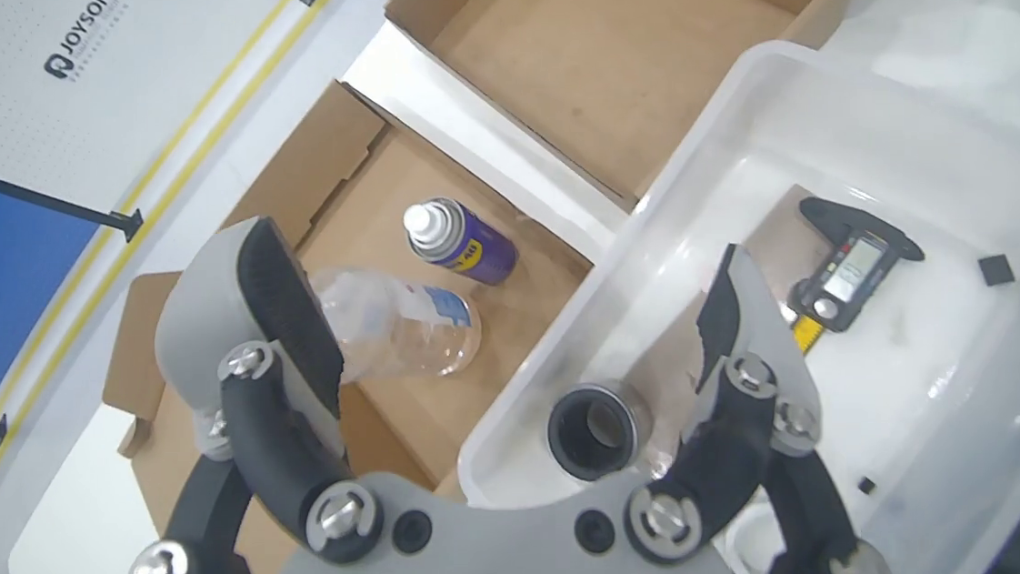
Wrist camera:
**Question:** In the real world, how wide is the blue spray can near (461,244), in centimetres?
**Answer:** 4.1 cm

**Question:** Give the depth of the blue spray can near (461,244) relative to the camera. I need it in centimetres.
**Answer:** 27.8 cm

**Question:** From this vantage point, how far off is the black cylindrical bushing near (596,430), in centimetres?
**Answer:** 28.2 cm

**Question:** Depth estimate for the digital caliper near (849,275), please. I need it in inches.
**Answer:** 9.9 in

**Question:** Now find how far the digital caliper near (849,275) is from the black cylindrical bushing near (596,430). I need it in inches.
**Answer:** 7.2 in

